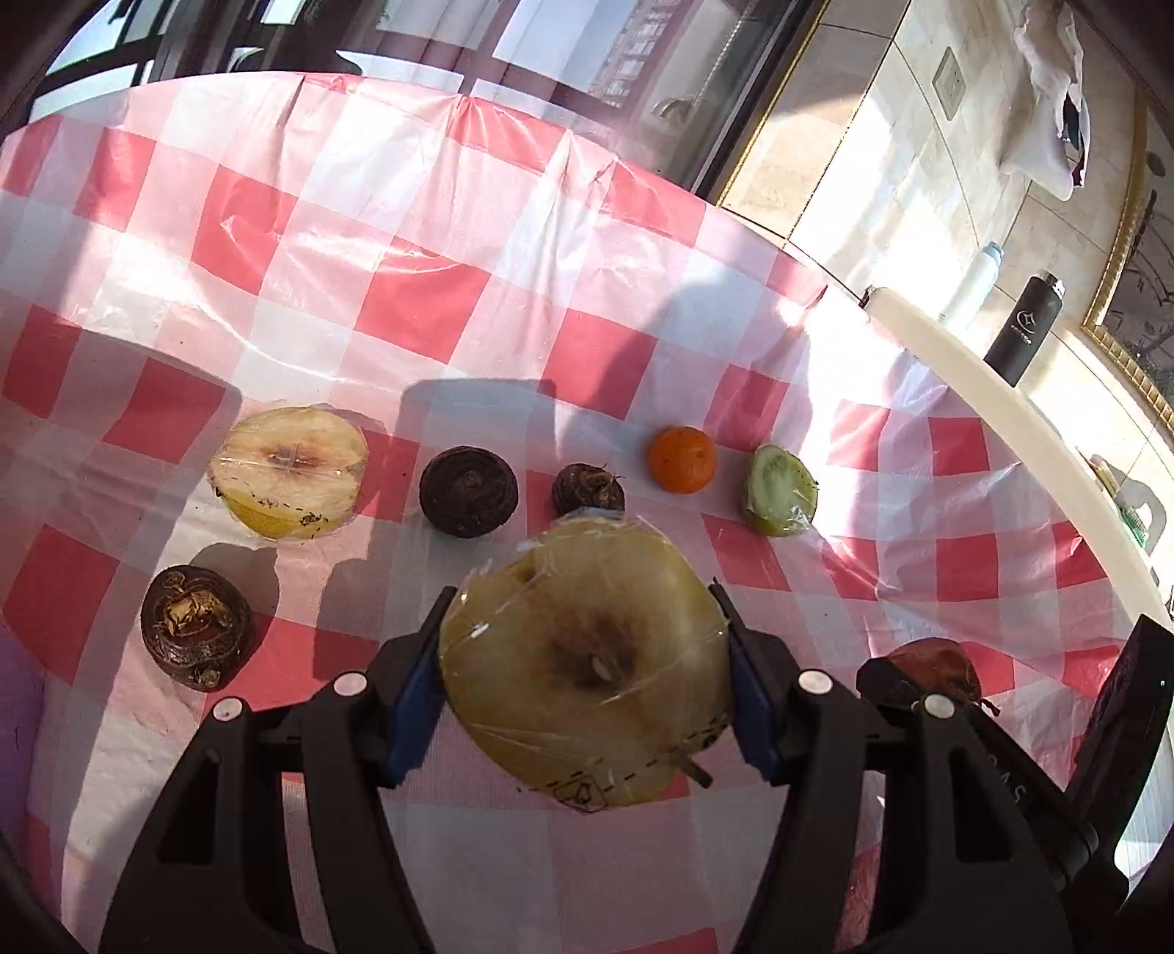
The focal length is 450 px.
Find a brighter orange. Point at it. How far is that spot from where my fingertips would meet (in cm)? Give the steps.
Where the fingertips would meet: at (583, 601), depth ~ 13.1 cm
Brighter orange: at (682, 455), depth ~ 26.8 cm
Ahead = object depth - fingertip depth = 26.8 - 13.1 = 13.7 cm
Right of the fingertips ~ 5.9 cm
Down from the fingertips ~ -5.2 cm
Total distance = sqrt(ahead**2 + right**2 + down**2) = sqrt(13.7**2 + 5.9**2 + (-5.2)**2) = 15.8 cm
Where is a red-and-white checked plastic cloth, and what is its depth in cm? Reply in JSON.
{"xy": [446, 269], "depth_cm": 20.3}
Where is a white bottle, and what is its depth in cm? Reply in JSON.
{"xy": [955, 310], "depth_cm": 43.8}
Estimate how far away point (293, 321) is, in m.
0.19
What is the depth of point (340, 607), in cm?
14.3
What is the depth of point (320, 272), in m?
0.18
